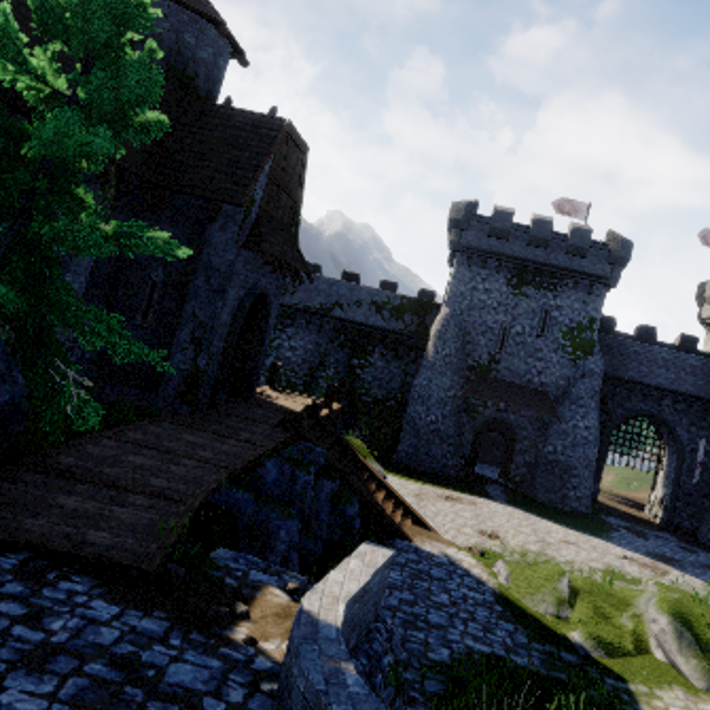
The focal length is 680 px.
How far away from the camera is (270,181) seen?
2047 centimetres

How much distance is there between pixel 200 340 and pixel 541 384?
2891 centimetres

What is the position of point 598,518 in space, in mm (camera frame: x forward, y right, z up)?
(41947, 14685, -9414)

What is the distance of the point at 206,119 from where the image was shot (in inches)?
801

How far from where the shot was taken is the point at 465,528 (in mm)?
30853

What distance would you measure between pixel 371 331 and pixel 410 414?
661 cm

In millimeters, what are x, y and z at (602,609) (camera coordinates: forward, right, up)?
(17330, 6044, -5954)

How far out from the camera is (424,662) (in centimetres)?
1322

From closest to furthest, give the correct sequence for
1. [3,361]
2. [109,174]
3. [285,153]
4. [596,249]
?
1. [3,361]
2. [109,174]
3. [285,153]
4. [596,249]

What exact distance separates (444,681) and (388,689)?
4.16 metres

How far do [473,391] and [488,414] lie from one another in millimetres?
1930

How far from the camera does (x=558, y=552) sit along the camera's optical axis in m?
30.6

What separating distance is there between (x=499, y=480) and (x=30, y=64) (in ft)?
136

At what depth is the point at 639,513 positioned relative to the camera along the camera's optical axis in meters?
48.4

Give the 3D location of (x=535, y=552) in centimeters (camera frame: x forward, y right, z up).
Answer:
(2978, 763, -794)

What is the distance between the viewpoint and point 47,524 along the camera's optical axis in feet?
32.1

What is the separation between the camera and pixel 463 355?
43.6 m

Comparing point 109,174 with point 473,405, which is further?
point 473,405

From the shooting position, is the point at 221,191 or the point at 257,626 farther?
the point at 221,191

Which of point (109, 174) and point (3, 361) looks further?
point (109, 174)

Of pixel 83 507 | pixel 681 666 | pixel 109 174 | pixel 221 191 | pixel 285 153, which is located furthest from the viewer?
pixel 285 153

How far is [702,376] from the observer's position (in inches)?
1749

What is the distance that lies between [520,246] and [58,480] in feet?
117
